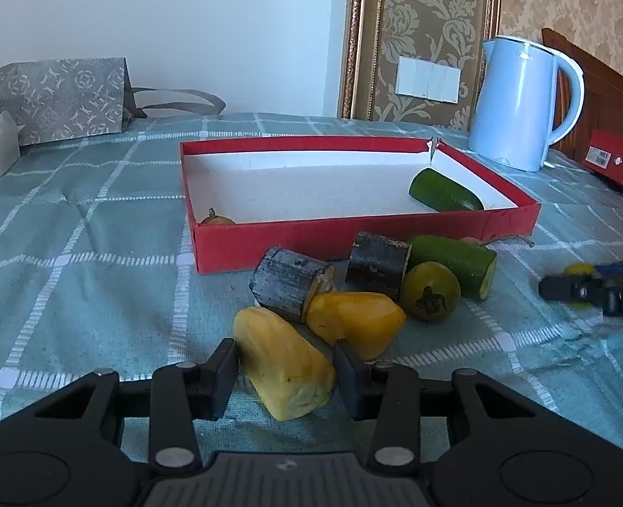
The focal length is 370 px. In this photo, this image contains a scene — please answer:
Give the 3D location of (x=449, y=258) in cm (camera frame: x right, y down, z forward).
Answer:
(8.8, 0.3, 22.7)

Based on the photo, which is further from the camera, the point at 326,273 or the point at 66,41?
the point at 66,41

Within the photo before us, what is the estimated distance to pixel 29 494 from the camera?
3.8cm

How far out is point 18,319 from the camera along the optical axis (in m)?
0.165

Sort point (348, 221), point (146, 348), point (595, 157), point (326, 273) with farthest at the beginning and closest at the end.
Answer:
point (595, 157), point (348, 221), point (326, 273), point (146, 348)

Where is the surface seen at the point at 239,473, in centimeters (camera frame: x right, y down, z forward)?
(-1.2, 3.8, 5.5)

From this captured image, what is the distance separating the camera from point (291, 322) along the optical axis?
19.2cm

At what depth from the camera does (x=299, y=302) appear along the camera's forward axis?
184mm

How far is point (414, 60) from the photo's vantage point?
751 mm

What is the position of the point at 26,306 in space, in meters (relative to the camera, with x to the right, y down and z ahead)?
(-0.169, 0.032, 0.174)

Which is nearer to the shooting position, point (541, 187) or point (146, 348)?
point (146, 348)

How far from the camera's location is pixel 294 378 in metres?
0.123

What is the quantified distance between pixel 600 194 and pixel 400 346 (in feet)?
2.120

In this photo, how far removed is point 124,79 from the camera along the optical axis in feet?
1.491

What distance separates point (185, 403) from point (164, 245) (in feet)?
0.632

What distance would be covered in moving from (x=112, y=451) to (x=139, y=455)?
8.1cm

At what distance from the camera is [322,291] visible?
0.193m

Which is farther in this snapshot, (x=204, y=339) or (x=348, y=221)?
(x=348, y=221)

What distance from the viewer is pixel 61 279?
0.660ft

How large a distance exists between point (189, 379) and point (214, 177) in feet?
0.950

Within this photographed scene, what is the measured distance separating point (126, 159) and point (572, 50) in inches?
48.73

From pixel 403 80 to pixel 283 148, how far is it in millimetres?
526

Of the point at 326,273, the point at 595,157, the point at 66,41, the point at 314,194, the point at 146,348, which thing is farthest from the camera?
the point at 595,157
